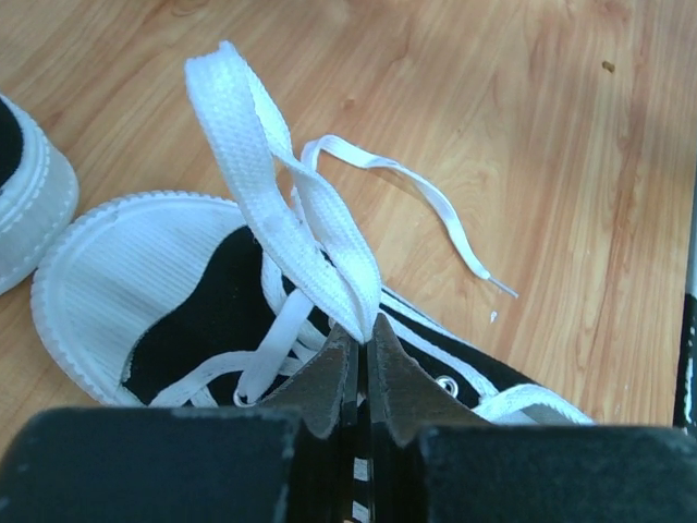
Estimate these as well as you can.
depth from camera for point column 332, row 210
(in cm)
10.4 cm
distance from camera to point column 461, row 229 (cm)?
26.0 cm
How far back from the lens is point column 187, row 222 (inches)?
6.8 in
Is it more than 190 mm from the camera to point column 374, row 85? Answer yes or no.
yes
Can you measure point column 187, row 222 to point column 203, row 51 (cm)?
11.7 cm
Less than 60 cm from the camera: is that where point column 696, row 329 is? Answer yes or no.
yes
